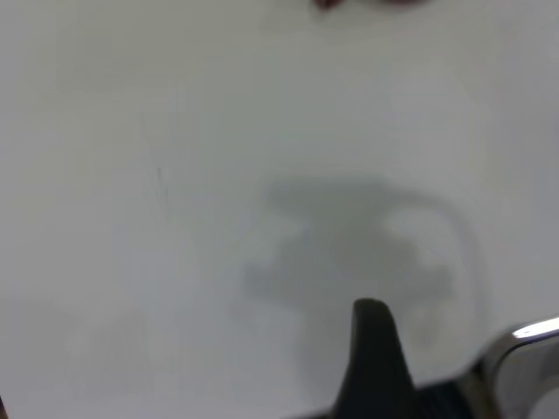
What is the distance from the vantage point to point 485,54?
1.391 feet

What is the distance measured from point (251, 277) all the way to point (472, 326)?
185 mm

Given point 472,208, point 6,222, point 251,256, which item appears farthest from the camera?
point 6,222

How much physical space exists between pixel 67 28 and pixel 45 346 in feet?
0.972

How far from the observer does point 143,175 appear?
48.2cm

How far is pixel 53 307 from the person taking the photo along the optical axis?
504mm

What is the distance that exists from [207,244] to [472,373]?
0.243 metres

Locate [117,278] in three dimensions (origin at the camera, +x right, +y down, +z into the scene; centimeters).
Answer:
(-15.3, 5.7, 49.0)

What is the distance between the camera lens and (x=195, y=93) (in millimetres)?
471

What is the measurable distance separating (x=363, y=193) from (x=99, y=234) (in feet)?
0.798

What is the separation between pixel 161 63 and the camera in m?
0.476

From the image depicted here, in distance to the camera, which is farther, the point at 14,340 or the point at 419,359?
the point at 14,340

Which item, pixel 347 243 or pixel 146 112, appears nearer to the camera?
pixel 347 243

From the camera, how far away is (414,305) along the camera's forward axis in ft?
1.439

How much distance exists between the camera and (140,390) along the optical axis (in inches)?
19.27

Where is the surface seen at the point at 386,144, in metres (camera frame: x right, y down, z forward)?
(0.083, -0.059, 0.440)

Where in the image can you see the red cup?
(327, 3)

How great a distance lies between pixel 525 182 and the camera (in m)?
0.420
